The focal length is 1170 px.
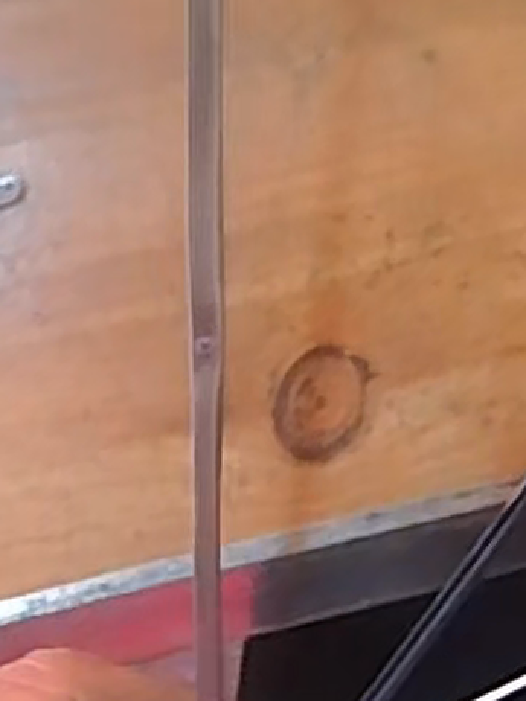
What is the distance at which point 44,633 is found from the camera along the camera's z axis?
21.1cm

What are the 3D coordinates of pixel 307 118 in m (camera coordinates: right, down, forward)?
(0.008, -0.042, 0.211)

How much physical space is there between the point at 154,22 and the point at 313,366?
0.225 ft

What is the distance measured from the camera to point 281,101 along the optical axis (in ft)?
0.688

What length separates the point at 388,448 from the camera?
0.214 meters

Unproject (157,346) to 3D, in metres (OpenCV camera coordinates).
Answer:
(-0.019, -0.001, 0.210)

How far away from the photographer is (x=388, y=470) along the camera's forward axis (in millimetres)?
214

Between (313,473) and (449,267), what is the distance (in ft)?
0.147

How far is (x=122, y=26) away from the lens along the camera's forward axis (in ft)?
0.677

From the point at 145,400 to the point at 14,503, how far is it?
30 mm

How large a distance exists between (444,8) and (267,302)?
0.206 feet

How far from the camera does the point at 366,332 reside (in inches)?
8.42

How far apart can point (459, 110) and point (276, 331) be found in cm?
5.3

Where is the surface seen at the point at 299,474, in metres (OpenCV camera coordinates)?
(0.007, 0.022, 0.213)

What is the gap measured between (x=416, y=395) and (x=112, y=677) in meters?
0.076

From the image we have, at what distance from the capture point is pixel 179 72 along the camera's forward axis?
8.18 inches

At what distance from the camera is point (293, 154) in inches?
8.30

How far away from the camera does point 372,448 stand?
0.214 m
